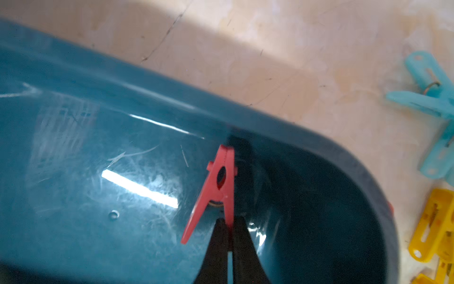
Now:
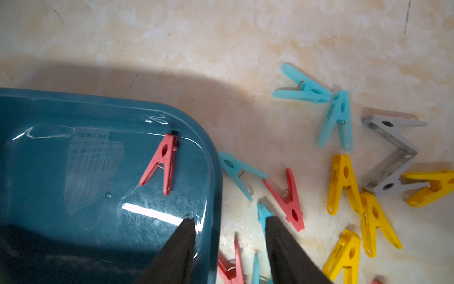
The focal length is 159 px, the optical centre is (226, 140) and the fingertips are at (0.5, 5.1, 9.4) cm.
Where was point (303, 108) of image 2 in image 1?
[416, 122]
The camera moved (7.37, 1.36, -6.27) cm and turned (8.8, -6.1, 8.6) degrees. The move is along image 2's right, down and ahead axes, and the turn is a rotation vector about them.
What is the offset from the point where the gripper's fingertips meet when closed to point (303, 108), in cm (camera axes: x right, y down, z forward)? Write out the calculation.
Match in image 1: (416, 122)
Lens distortion: small
Corrected for the turn = (416, 122) rotated by (-8.8, 6.1, -8.6) degrees = (454, 112)
Shift in x = 454 − 303 = 151 px
Pixels from centre = 454 − 226 = 228 px
Depth = (focal length × move right − pixels from centre × move ahead) / shift = (159 × 7.37 − 228 × (-6.27)) / 151 = (1171.83 − (-1429.56)) / 151 = 2601.39 / 151 = 17.2 cm
Right of the camera ≈ 8.3 cm
Down from the camera ≈ -3.2 cm
Offset = (right, down, depth) − fingertips = (8.3, -3.2, 17.2) − (0.5, 5.1, 9.4) = (7.8, -8.3, 7.8) cm
Would closing now pinch that exact spot? no
